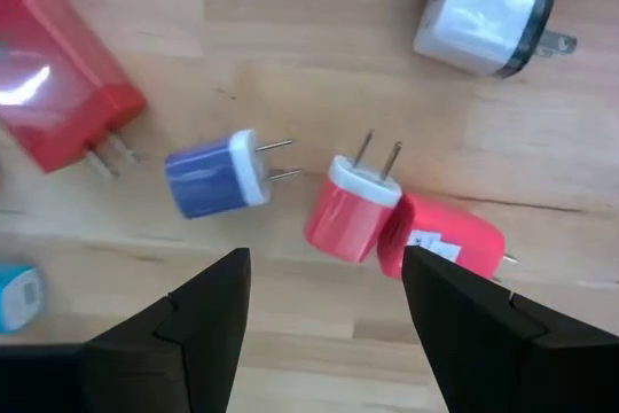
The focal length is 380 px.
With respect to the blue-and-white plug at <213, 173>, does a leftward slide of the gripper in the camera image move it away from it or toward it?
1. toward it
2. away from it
1. toward it
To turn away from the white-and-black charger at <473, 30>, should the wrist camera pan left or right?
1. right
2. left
2. left
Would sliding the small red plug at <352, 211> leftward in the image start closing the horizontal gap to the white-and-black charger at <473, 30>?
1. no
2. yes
1. no
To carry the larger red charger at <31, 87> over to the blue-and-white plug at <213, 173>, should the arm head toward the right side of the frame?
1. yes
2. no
1. yes
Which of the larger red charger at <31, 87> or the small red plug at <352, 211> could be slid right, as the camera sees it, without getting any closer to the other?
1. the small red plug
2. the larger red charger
1. the small red plug
